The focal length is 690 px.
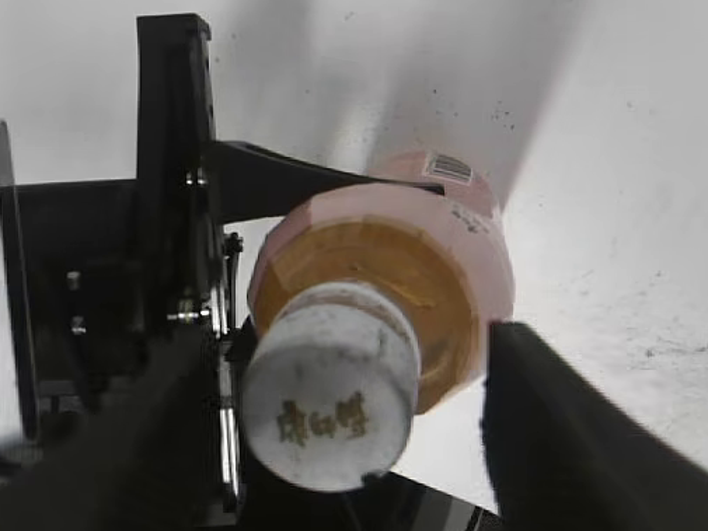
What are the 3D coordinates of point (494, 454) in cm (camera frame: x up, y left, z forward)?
(-3.0, -2.3, 11.3)

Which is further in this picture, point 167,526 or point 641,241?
point 641,241

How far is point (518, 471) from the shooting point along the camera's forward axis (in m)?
0.10

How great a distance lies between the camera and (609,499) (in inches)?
2.78

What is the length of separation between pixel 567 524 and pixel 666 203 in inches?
10.02

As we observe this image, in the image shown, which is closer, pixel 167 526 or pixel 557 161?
pixel 167 526

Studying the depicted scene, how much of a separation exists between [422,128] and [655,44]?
0.340ft

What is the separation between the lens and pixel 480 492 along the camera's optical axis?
356mm

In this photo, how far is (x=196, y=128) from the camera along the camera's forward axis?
212mm

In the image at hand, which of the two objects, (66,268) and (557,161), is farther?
(557,161)

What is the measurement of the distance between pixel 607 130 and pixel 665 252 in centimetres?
6.1

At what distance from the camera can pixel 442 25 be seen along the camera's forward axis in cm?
30.0

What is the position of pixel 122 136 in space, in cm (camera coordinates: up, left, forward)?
(6.4, 11.5, 34.3)

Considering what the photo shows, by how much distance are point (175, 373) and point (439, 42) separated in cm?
24.2

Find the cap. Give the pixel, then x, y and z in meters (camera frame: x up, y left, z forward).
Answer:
[328, 392], at (-0.021, 0.004, 0.113)

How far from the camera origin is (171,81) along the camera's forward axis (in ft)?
0.67

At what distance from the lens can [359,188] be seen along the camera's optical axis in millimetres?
168

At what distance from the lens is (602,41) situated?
0.950ft
